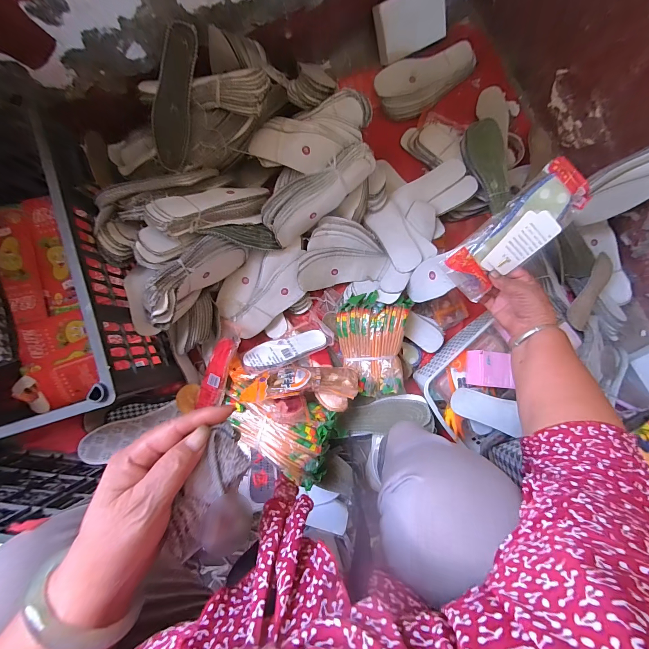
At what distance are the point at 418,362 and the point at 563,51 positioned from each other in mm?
689

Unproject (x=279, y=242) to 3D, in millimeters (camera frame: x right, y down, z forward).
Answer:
(-88, -161, 594)

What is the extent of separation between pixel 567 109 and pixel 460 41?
291 mm

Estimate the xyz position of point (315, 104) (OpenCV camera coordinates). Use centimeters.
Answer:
(-1.6, -40.8, 56.5)

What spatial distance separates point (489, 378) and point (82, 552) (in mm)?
570

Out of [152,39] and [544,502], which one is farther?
[152,39]

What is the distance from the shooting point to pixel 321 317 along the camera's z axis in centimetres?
69.3

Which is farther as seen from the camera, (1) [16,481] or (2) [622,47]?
(1) [16,481]

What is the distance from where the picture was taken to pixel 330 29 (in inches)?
27.08

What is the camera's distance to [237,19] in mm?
555

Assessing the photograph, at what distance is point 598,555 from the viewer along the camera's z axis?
0.550 ft

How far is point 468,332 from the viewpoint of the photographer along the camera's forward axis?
62.8cm

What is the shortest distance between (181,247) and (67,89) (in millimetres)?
317

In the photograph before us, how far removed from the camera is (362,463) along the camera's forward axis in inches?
26.92

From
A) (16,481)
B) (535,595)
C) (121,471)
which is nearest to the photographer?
(535,595)

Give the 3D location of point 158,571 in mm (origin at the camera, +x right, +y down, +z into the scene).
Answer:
(-187, 277, 341)

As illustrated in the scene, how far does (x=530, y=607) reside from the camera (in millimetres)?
156

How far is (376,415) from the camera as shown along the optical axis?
637 millimetres

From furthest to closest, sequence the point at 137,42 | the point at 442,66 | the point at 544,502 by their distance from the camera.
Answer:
the point at 442,66 > the point at 137,42 > the point at 544,502

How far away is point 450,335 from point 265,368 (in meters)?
0.42

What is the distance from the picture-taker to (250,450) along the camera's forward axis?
640 mm

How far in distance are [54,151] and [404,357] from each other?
708 millimetres
